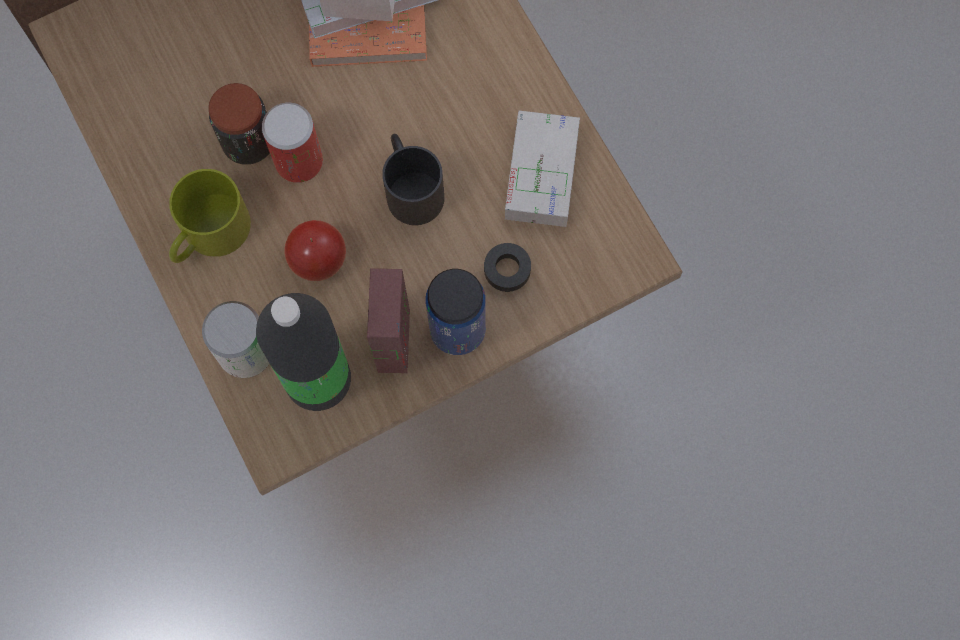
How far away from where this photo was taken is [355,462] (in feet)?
8.01

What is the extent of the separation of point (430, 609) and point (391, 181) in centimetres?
82.1

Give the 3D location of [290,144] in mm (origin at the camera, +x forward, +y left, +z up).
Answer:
(1808, 243, 225)

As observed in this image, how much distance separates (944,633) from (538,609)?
67.8 centimetres

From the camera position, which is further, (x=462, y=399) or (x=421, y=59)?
(x=462, y=399)

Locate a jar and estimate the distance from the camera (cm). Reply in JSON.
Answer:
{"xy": [456, 311], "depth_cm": 171.1}

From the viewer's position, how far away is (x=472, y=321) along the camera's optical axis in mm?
1726

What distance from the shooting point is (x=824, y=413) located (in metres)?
2.46

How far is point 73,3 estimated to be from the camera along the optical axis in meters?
2.00

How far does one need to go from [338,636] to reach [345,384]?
71.3 centimetres

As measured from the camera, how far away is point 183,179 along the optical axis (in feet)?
6.02

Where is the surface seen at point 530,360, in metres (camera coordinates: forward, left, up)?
(2.491, -0.089, -0.072)

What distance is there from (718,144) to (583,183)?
0.76m

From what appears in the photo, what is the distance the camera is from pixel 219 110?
1.83m

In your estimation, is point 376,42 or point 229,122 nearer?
point 229,122

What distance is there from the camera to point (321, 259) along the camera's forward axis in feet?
5.98

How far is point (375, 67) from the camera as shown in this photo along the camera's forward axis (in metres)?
1.97

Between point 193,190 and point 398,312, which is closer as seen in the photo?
point 398,312

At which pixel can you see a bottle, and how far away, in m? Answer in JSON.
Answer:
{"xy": [304, 351], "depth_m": 1.597}
